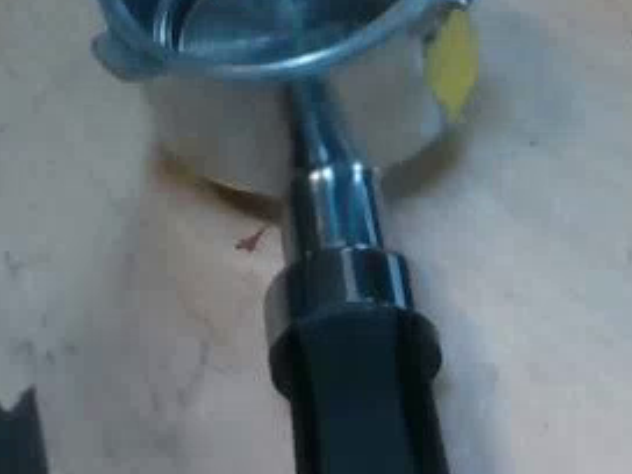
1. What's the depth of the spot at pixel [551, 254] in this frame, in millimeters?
237 mm
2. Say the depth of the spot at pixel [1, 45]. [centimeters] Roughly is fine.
27 cm
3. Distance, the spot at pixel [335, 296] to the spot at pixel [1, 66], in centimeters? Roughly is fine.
10 cm
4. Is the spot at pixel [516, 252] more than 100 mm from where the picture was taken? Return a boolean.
true
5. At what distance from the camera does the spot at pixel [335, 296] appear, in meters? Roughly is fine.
0.21 m
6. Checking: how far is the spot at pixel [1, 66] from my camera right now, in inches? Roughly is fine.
11 in
